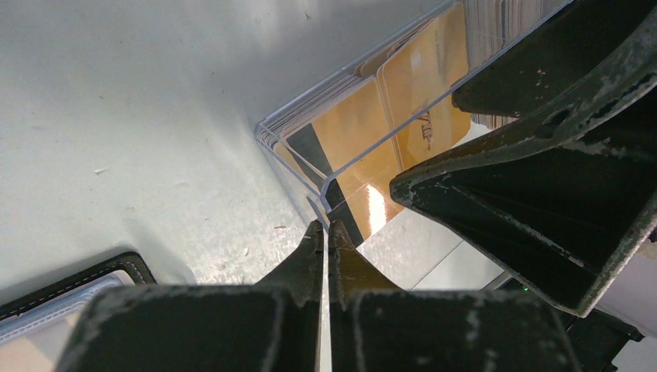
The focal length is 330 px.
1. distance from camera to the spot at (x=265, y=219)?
17.8 cm
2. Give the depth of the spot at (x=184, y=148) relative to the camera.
13.8 cm
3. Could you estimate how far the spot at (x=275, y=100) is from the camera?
15.1 cm
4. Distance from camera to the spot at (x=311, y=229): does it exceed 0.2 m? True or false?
False
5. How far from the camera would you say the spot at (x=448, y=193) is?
12.8 cm
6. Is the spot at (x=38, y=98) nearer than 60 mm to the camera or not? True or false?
False
